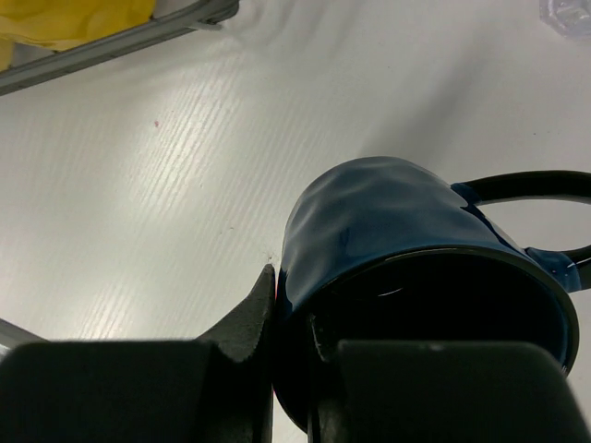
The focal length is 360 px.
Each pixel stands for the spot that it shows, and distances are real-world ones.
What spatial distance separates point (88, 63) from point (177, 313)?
183 mm

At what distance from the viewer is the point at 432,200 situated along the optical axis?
109mm

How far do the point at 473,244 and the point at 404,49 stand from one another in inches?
6.51

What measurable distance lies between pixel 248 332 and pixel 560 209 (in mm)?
244

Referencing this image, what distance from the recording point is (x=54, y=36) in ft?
0.494

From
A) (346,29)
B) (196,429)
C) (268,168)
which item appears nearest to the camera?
(196,429)

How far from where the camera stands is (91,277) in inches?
10.78

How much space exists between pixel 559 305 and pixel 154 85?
0.233 metres

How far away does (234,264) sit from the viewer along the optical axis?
0.263 metres

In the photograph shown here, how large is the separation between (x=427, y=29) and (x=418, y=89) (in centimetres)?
3.2

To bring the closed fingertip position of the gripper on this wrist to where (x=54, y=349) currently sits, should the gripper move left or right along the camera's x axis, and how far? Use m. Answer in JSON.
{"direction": "left", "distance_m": 0.021}

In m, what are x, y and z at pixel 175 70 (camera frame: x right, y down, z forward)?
(-0.073, -0.094, 0.223)

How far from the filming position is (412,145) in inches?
9.00

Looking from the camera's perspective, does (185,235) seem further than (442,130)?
Yes

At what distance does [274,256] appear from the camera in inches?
10.16

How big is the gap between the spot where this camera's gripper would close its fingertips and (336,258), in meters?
0.054

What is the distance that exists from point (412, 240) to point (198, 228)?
0.191 meters

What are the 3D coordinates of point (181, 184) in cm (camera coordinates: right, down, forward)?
(-7.6, -2.6, 24.6)

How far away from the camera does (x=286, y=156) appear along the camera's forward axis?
9.27 inches

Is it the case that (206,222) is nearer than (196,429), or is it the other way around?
(196,429)

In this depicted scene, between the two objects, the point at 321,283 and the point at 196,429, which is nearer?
the point at 196,429

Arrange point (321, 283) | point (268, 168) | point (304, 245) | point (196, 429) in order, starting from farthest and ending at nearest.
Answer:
1. point (268, 168)
2. point (304, 245)
3. point (321, 283)
4. point (196, 429)

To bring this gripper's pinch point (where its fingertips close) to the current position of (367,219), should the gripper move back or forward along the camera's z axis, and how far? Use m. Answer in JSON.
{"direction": "back", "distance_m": 0.045}

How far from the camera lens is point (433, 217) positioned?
100mm

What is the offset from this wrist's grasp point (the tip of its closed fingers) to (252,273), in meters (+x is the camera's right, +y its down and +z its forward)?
(-0.028, 0.017, 0.115)

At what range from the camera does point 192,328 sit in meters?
0.283

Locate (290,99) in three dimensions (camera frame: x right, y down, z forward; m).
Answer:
(-0.002, -0.076, 0.224)
